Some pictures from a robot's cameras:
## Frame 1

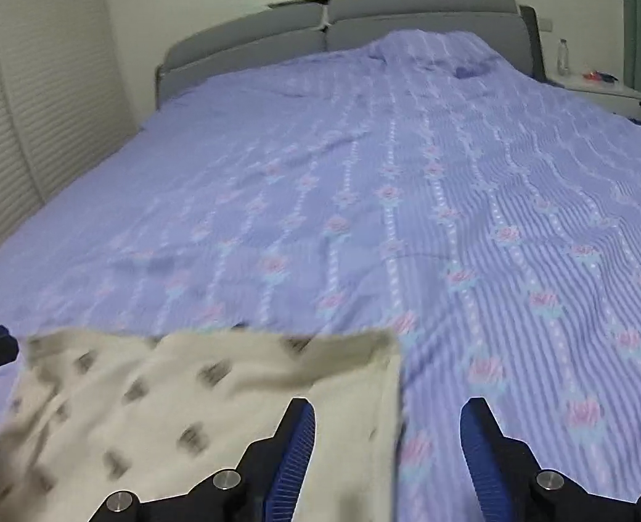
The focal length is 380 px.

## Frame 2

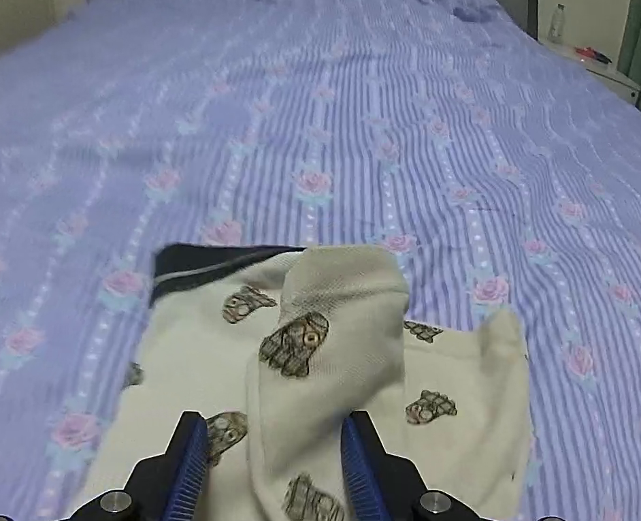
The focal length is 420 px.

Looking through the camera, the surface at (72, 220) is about 9.4 in away.
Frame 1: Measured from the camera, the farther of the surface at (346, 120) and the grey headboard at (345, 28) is the grey headboard at (345, 28).
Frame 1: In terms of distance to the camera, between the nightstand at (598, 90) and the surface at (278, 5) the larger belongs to the surface at (278, 5).
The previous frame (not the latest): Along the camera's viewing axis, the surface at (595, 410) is 6.1 in out.
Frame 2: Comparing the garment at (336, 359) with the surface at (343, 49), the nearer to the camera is the garment at (336, 359).
